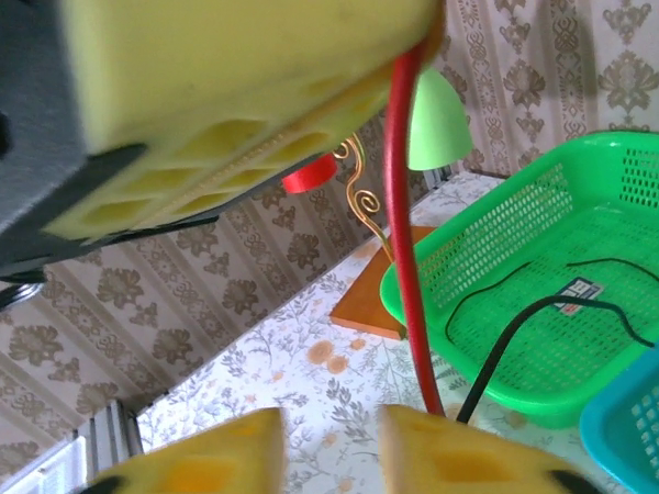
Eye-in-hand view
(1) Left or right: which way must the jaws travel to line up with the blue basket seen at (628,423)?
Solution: right
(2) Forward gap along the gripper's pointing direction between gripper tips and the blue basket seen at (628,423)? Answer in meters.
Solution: 0.147 meters
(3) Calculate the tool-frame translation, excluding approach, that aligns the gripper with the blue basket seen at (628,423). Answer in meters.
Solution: right: 0.207 meters, down: 0.151 meters
